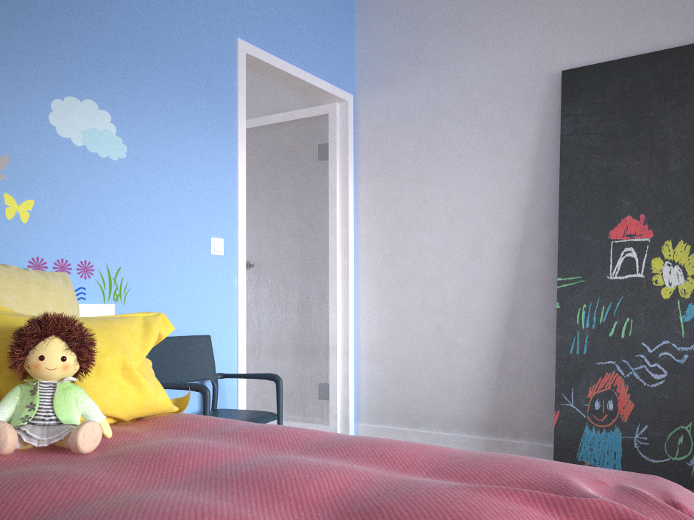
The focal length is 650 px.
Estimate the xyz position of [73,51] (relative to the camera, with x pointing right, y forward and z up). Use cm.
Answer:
(-104, 253, 79)

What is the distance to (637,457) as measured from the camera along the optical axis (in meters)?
2.91

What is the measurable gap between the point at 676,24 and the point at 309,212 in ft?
7.25

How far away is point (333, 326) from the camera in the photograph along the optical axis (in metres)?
4.01

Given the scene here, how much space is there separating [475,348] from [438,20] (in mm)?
1908

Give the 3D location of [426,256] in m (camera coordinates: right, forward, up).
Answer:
(0.46, 3.82, 0.02)

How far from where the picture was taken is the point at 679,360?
9.47 ft

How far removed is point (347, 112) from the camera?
13.4 feet

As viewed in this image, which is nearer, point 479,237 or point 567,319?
point 567,319

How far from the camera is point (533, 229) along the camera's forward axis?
3477 mm

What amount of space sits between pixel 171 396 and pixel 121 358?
44.3 inches

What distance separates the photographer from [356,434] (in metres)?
4.00

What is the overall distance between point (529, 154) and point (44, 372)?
275 cm

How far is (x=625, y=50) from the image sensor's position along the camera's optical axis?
329cm

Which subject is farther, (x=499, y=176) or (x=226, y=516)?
(x=499, y=176)

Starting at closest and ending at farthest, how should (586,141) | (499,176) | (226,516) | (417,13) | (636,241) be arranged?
(226,516)
(636,241)
(586,141)
(499,176)
(417,13)

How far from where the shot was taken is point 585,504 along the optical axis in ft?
3.31

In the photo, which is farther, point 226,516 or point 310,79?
point 310,79

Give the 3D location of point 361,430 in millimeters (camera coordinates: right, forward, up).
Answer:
(91, 3978, -1057)

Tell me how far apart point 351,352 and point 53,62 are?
90.4 inches

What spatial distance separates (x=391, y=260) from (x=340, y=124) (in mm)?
915

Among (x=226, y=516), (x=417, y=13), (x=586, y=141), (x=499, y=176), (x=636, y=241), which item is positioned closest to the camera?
(x=226, y=516)

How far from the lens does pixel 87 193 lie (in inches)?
99.9
